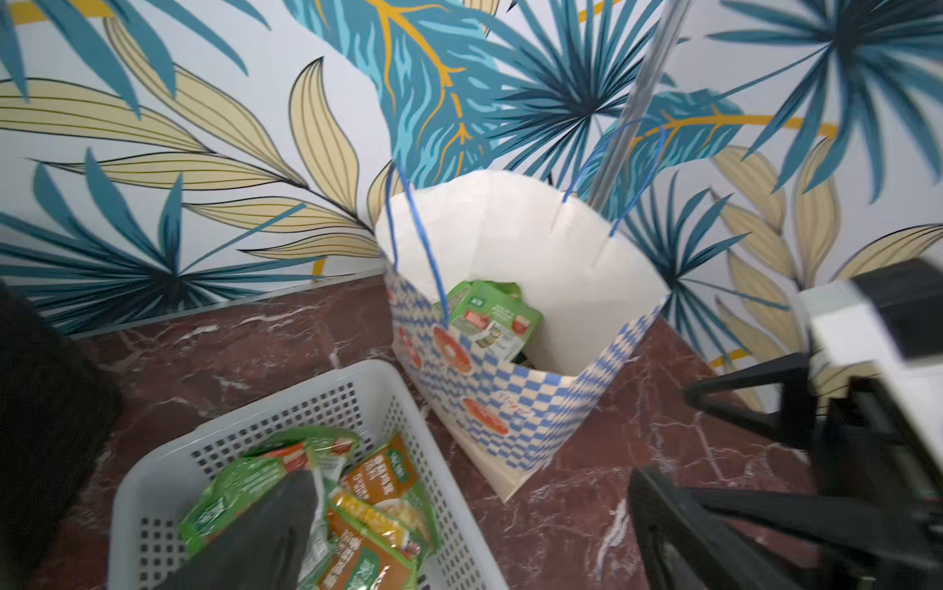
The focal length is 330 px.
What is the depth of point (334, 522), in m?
0.35
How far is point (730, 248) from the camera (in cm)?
62.8
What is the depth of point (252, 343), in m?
0.52
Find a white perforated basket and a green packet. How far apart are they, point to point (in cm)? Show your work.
White perforated basket: at (358, 398), depth ≈ 42.9 cm
Green packet: at (489, 314), depth ≈ 52.8 cm
Gap across the image ≈ 20.0 cm
Depth gap = 52.8 − 42.9 = 9.9 cm
Total distance = √(gap across the image² + depth gap²) = √(20.0² + 9.9²) = 22.3 cm
